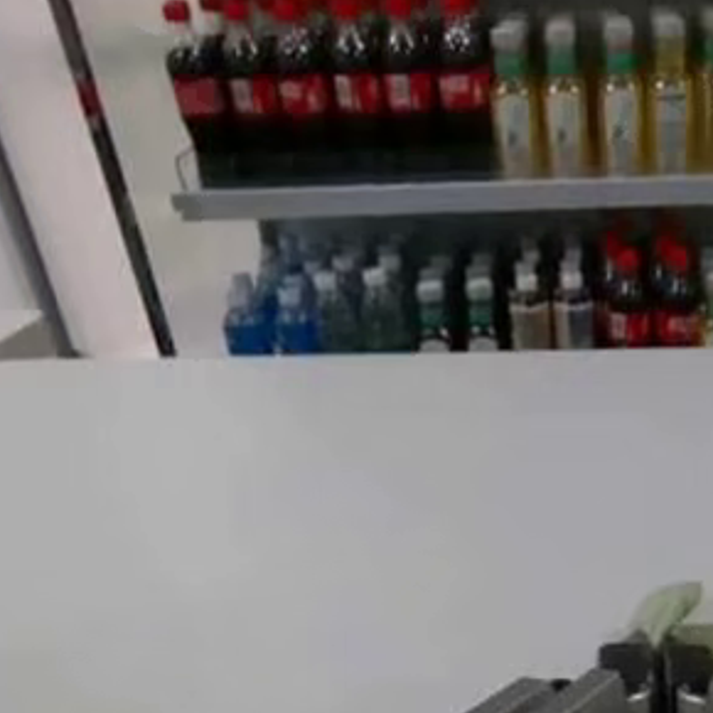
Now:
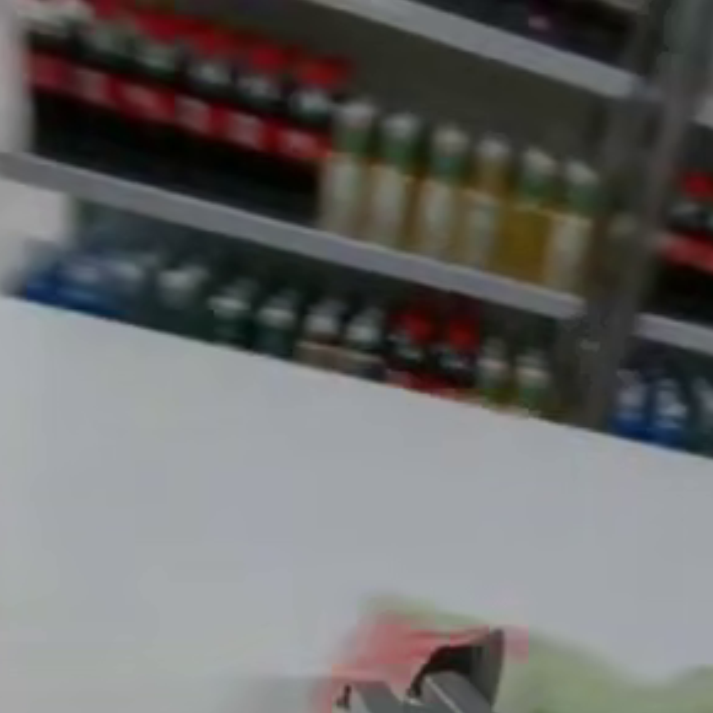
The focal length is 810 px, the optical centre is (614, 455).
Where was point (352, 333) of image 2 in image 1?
[561, 283]
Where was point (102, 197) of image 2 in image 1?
[284, 212]
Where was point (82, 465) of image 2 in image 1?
[352, 604]
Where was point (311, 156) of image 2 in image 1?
[473, 98]
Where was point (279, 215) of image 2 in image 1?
[456, 176]
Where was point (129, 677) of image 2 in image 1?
out of view
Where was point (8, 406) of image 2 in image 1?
[238, 526]
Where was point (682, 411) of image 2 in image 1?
out of view
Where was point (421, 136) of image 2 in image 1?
[586, 34]
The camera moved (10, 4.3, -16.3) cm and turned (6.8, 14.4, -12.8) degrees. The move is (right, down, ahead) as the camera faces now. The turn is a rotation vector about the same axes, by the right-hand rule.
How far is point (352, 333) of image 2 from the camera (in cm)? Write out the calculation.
In image 1: (561, 283)
Lens distortion: small
With the camera's turn undone = (561, 283) rotated by (-6.8, -14.4, 12.8) degrees = (384, 345)
Parallax in x = 384 - 352 = 32 px
Pixels from centre = 384 - 614 = -230 px
Depth = (focal length * move right - pixels from centre * move ahead) / parallax = (810 * 10 - (-230) * (-16.3)) / 32 = (8100 - 3749) / 32 = 4351 / 32 = 136.0 cm
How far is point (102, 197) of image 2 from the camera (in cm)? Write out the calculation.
In image 1: (284, 212)
Lens distortion: too large to triangulate
Depth ≈ 119.0 cm
